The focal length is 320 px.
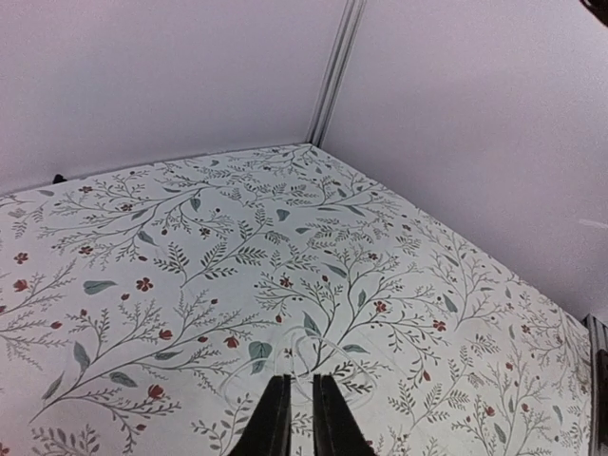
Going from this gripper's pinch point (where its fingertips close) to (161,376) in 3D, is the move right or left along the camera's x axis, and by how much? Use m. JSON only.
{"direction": "left", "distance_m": 0.104}

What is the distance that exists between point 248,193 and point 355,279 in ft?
0.67

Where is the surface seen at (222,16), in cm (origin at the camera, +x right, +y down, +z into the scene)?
(-12.5, -33.1, 43.7)

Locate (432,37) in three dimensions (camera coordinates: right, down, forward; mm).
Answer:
(260, -367, 532)

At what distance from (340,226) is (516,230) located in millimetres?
353

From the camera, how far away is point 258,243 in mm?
375

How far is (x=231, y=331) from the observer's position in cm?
26.3

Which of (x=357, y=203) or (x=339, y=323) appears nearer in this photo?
(x=339, y=323)

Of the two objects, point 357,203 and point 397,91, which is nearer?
point 357,203

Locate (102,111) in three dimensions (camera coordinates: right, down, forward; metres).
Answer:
(-0.286, -0.161, 0.387)

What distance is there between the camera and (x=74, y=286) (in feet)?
0.80

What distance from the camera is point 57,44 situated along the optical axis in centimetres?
28.6

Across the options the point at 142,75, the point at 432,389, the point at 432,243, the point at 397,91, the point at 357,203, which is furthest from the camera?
the point at 397,91

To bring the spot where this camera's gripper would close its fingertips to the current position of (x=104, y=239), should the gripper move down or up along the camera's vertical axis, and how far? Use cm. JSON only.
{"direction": "up", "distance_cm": 3.4}

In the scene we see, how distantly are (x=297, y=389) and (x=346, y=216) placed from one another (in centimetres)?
29.9

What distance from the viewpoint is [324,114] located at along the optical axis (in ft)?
2.42

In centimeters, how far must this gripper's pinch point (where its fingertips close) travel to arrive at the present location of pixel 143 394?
16.4

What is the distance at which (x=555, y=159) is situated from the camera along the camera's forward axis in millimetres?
440

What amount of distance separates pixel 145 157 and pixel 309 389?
0.44m

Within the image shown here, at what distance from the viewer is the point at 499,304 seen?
1.300 feet

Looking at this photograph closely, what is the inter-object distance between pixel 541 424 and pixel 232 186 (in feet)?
1.66

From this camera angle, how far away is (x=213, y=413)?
19.7cm

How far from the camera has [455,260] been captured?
0.46 m

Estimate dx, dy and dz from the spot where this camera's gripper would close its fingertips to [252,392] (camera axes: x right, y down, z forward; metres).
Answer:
(-0.037, 0.075, 0.126)

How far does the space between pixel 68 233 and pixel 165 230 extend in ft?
0.38

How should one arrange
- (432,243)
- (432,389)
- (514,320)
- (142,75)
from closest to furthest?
1. (432,389)
2. (514,320)
3. (142,75)
4. (432,243)
